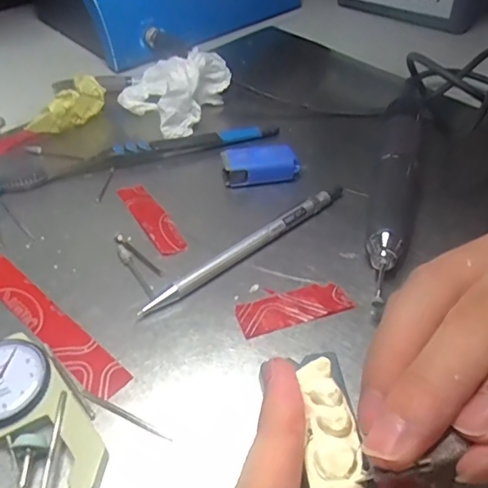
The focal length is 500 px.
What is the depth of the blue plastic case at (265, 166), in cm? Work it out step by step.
Edges: (222, 170), (298, 160)
Actual size parallel to the image plane ≈ 4.7 cm
Size in pixels = √((298 - 222)² + (170 - 160)²) = 77 px
Distance from the camera = focal length · actual size / size in pixels = 500 · 4.7 / 77 = 30.5 cm
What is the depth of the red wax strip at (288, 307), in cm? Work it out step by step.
Edges: (238, 323), (344, 292)
Actual size parallel to the image plane ≈ 5.3 cm
Size in pixels = √((344 - 238)² + (323 - 292)²) = 110 px
Distance from the camera = focal length · actual size / size in pixels = 500 · 5.3 / 110 = 24.1 cm
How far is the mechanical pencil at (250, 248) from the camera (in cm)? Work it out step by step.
Edges: (137, 316), (341, 188)
Actual size parallel to the image plane ≈ 12.9 cm
Size in pixels = √((341 - 137)² + (316 - 188)²) = 241 px
Distance from the camera = focal length · actual size / size in pixels = 500 · 12.9 / 241 = 26.8 cm
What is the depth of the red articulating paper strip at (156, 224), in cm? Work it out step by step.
Edges: (129, 187), (178, 253)
Actual size parallel to the image plane ≈ 4.6 cm
Size in pixels = √((178 - 129)² + (253 - 187)²) = 82 px
Distance from the camera = focal length · actual size / size in pixels = 500 · 4.6 / 82 = 28.0 cm
